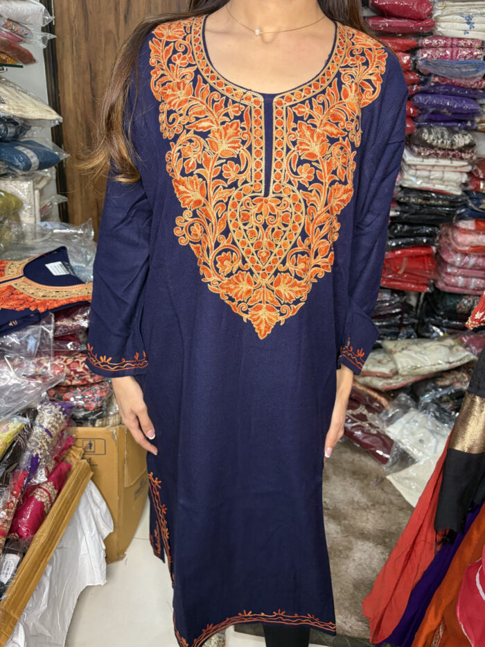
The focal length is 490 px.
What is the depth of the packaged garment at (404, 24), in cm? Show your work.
Opposite edges: (366, 22), (435, 25)
Real size ≈ 26.9 cm
Size in pixels = sqrt((435 - 366)^2 + (25 - 22)^2) = 69 px
Distance from the camera = focal length * real size / size in pixels = 490 * 26.9 / 69 = 191.0 cm
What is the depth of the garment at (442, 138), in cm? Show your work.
Opposite edges: (411, 135), (474, 143)
Real size ≈ 26.6 cm
Size in pixels = sqrt((474 - 411)^2 + (143 - 135)^2) = 64 px
Distance from the camera = focal length * real size / size in pixels = 490 * 26.6 / 64 = 203.7 cm
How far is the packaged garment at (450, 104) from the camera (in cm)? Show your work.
Opposite edges: (412, 102), (481, 107)
Real size ≈ 28.1 cm
Size in pixels = sqrt((481 - 412)^2 + (107 - 102)^2) = 69 px
Distance from the camera = focal length * real size / size in pixels = 490 * 28.1 / 69 = 199.6 cm
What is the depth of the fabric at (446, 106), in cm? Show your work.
Opposite edges: (412, 102), (481, 108)
Real size ≈ 28.1 cm
Size in pixels = sqrt((481 - 412)^2 + (108 - 102)^2) = 69 px
Distance from the camera = focal length * real size / size in pixels = 490 * 28.1 / 69 = 199.6 cm
